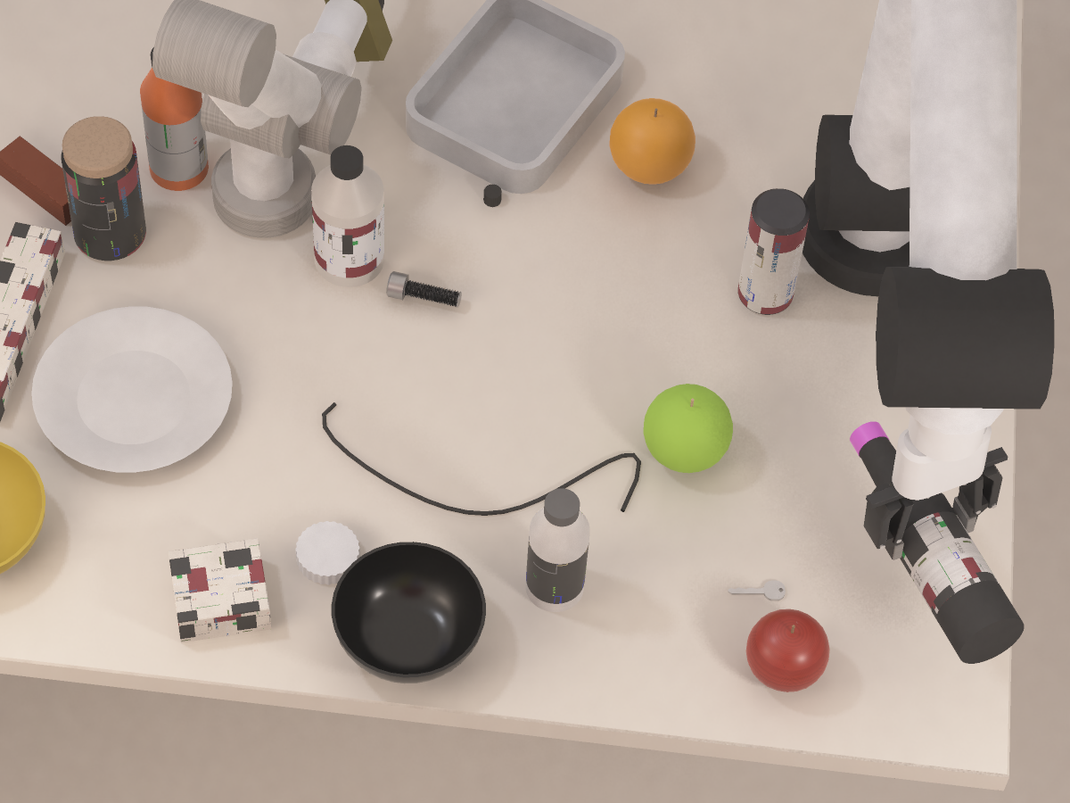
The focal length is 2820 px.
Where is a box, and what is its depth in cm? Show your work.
Location: (219, 590)
Endpoints: (213, 544), (226, 635)
Size in the image = sqrt((226 - 213)^2 + (635 - 544)^2) = 92 px
Real size ≈ 8.0 cm
Distance from the camera = focal length * real size / size in the image = 2820 * 8.0 / 92 = 245.2 cm
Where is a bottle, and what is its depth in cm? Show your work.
Location: (557, 552)
Endpoints: (527, 547), (587, 553)
Size in the image = sqrt((587 - 527)^2 + (553 - 547)^2) = 60 px
Real size ≈ 5.1 cm
Distance from the camera = focal length * real size / size in the image = 2820 * 5.1 / 60 = 239.7 cm
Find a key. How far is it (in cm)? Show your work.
Location: (768, 591)
Endpoints: (728, 591), (785, 591)
Size in the image = 785 - 728 = 57 px
Real size ≈ 5.1 cm
Distance from the camera = focal length * real size / size in the image = 2820 * 5.1 / 57 = 252.3 cm
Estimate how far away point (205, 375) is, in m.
2.586
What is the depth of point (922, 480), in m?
2.278
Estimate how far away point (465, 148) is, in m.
2.714
